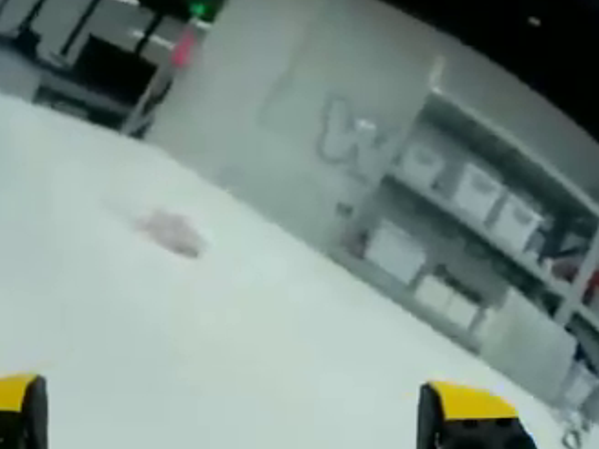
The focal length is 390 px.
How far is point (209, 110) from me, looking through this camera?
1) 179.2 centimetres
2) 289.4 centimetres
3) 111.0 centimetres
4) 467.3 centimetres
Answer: 2
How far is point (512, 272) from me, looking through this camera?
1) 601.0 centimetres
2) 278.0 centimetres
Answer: 2
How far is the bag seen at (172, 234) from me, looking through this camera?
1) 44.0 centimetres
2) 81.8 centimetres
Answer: 1
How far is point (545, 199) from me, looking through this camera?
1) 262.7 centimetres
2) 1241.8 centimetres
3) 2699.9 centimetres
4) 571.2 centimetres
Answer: 1
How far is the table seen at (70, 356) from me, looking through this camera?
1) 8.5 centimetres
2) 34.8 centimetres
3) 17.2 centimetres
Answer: 3
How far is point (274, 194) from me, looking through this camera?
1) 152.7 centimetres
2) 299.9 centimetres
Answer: 2
